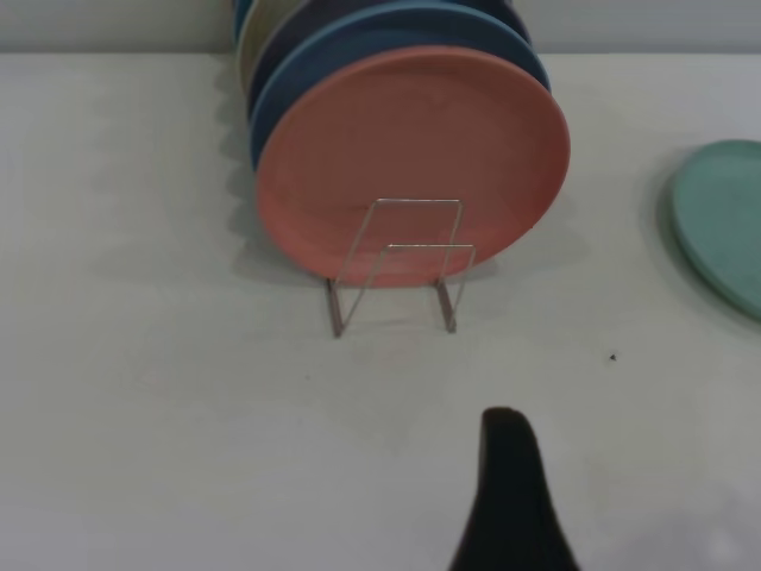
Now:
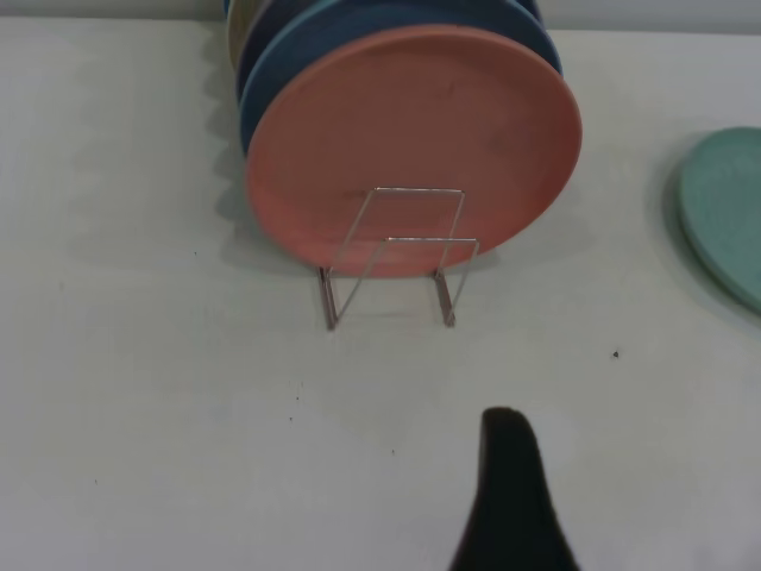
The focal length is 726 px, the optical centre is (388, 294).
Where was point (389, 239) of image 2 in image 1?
[390, 246]
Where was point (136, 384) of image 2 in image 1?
[154, 389]
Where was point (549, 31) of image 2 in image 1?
[544, 54]
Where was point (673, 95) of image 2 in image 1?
[665, 112]
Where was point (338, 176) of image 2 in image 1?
[342, 190]
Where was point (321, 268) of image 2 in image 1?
[328, 279]
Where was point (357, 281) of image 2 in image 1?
[362, 290]
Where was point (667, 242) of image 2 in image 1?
[661, 250]
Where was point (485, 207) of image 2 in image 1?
[482, 218]
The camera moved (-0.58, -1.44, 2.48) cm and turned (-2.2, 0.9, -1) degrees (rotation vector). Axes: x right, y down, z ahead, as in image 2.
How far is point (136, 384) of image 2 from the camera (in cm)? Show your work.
Match in image 1: (154, 389)
Lens distortion: small
Corrected for the turn = (154, 389) rotated by (2.2, -0.9, 1) degrees = (141, 357)
Parallax in y = 357 − 384 = -27 px
Pixels from centre = 357 − 294 = 63 px
Depth = (focal length × move down − pixels from centre × move ahead) / parallax = (726 × (-1.44) − 63 × 2.48) / (-27) = (-1045.44 − 156.24) / (-27) = -1201.68 / (-27) = 44.5 cm
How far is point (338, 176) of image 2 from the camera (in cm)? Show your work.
Match in image 1: (342, 190)
Lens distortion: small
Corrected for the turn = (342, 190) rotated by (2.2, -0.9, 1) degrees = (332, 160)
Parallax in y = 160 − 176 = -16 px
Pixels from centre = 160 − 294 = -134 px
Depth = (focal length × move down − pixels from centre × move ahead) / parallax = (726 × (-1.44) − (-134) × 2.48) / (-16) = (-1045.44 − (-332.32)) / (-16) = -713.12 / (-16) = 44.6 cm
